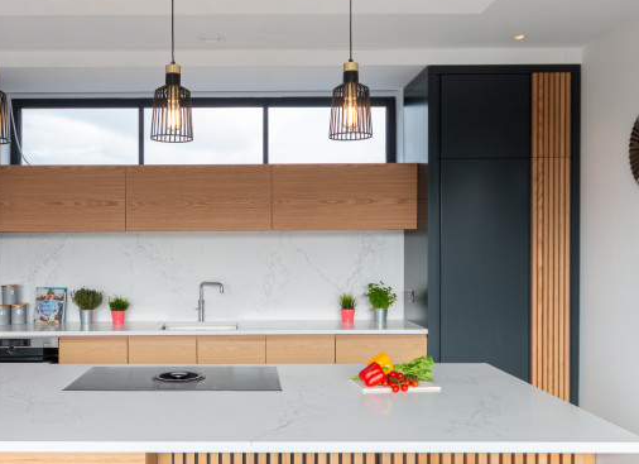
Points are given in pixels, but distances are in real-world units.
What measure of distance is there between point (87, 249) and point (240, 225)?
1137 millimetres

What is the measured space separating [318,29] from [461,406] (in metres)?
2.33

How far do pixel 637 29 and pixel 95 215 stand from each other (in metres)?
3.29

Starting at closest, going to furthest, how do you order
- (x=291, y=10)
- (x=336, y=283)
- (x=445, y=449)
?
(x=445, y=449) → (x=291, y=10) → (x=336, y=283)

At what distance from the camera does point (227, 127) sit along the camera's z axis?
4.80 meters

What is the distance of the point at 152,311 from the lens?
15.2ft

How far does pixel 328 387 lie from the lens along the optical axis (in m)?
2.42

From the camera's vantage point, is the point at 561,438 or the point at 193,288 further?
the point at 193,288

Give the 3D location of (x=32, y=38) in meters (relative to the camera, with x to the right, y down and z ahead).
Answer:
(-1.67, -1.13, 3.74)

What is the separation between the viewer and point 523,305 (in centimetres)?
437

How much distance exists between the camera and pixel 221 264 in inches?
185

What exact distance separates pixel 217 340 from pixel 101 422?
2.27 metres

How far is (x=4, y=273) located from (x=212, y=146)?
1.72 metres

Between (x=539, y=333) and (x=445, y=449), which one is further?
(x=539, y=333)

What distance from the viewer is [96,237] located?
15.1 ft

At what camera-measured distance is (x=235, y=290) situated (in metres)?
4.72

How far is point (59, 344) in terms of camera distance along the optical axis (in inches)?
160

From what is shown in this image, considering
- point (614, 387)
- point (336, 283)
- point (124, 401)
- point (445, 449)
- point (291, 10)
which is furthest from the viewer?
point (336, 283)

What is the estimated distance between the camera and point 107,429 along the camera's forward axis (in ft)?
6.03

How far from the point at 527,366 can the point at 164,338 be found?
223 cm

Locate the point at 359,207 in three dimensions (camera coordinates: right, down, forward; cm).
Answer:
(24, -16, 447)

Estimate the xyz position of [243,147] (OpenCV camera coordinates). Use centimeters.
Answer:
(-56, -61, 482)

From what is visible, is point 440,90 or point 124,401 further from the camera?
point 440,90
